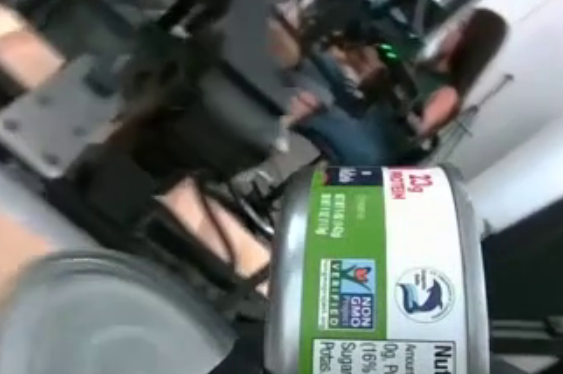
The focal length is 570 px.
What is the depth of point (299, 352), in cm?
8.4
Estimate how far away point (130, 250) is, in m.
0.38
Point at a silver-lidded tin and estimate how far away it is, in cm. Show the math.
Location: (376, 332)
Edge pixels: (268, 371), (488, 371)
Span in pixels = 488 − 268 = 220 px
Actual span ≈ 3.3 cm
Distance = focal length × actual span ÷ span in pixels = 570 × 3.3 ÷ 220 = 8.6 cm
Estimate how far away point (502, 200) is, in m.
3.86
